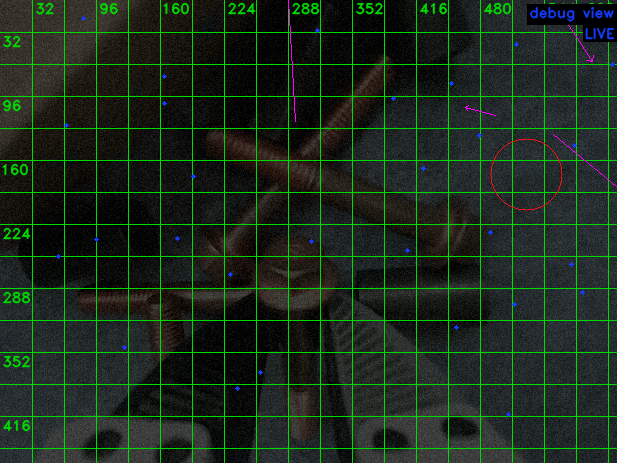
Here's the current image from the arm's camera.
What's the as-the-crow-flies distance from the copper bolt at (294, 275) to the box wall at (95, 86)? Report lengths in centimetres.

5.9

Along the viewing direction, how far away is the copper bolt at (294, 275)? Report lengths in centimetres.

10.8

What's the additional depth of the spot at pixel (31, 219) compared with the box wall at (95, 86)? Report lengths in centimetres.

4.3

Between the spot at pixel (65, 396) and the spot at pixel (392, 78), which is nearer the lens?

spot at pixel (392, 78)

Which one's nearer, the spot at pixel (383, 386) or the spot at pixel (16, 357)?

spot at pixel (383, 386)

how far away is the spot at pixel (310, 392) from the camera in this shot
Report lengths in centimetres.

12.8

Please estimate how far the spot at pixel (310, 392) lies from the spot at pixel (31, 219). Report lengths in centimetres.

9.4

